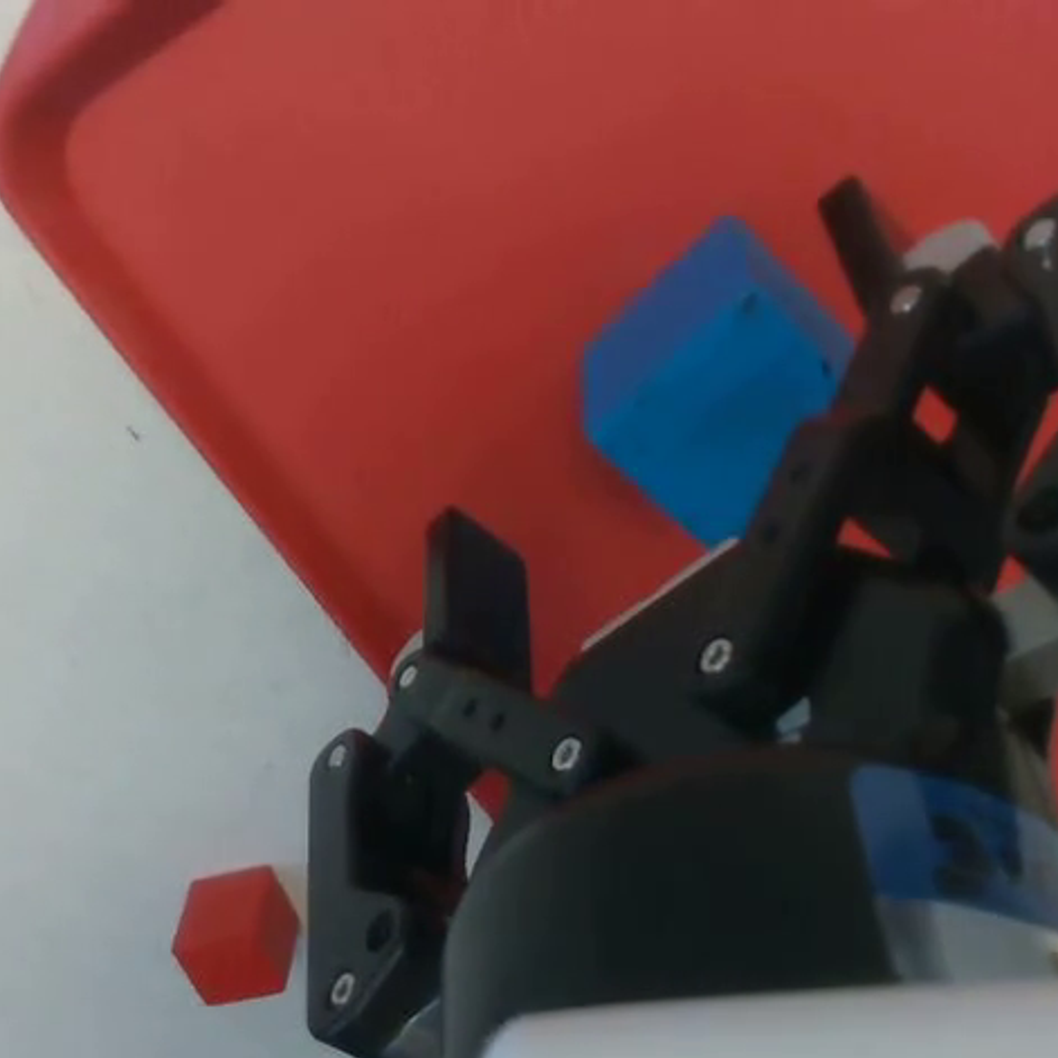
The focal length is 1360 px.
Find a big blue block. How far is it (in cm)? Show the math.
Location: (699, 382)
Opposite edges: (627, 476), (808, 295)
Size in the image = √((808 - 627)² + (476 - 295)²) = 256 px
Real size ≈ 5.7 cm
Distance from the camera = focal length × real size / size in the image = 1360 × 5.7 / 256 = 30.3 cm
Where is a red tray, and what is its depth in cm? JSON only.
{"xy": [351, 223], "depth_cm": 33.3}
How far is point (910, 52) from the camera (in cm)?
30.5
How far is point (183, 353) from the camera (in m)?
0.351
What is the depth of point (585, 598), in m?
0.385
